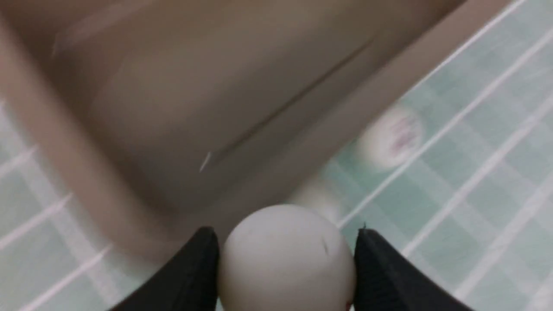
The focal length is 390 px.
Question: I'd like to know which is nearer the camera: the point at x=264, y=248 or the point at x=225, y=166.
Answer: The point at x=264, y=248

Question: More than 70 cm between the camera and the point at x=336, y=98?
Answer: Nope

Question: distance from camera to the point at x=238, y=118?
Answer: 26.4 cm

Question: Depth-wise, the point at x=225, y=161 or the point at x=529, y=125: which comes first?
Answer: The point at x=225, y=161

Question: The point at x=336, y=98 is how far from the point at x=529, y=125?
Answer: 14.7 cm

